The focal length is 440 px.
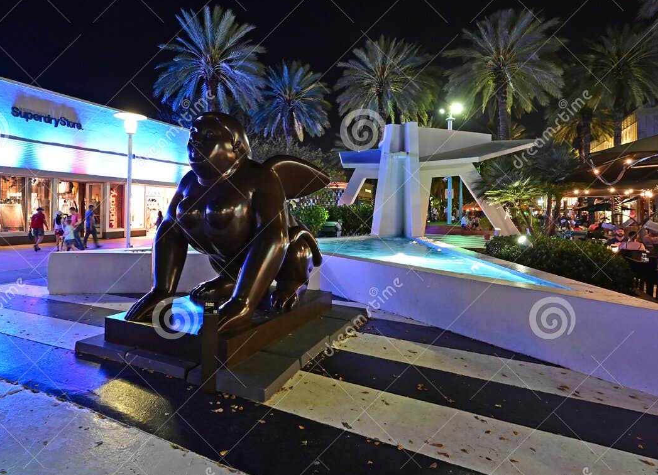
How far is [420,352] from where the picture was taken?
4.88 m

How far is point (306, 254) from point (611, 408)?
3.00m

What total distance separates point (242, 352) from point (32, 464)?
1823 mm

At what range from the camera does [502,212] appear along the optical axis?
17.8 meters

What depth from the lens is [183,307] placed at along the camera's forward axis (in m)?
4.14

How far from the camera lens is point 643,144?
15.5 meters

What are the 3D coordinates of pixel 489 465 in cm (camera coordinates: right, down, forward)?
(92, 135, 274)

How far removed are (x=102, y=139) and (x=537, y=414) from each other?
2208 centimetres

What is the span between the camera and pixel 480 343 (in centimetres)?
534

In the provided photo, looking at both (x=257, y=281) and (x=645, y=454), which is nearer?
(x=645, y=454)

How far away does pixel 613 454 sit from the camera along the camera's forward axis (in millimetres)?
2997

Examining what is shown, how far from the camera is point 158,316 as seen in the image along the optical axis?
3.97 meters

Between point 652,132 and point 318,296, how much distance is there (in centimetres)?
3470

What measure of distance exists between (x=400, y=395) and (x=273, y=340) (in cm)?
135

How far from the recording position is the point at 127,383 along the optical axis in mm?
3506

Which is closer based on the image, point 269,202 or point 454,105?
point 269,202

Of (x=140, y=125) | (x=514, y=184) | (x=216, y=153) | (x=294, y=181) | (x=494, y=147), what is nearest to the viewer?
(x=216, y=153)

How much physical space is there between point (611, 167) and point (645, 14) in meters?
10.9

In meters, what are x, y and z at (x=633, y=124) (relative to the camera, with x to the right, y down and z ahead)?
(21.45, -8.17, 34.90)

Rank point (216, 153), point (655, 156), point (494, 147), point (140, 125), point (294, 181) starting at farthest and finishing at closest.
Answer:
point (140, 125), point (494, 147), point (655, 156), point (294, 181), point (216, 153)

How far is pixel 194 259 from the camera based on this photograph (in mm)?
7600

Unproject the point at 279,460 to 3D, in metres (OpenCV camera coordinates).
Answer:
(-0.31, 1.33, 2.59)

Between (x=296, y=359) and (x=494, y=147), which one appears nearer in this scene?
(x=296, y=359)
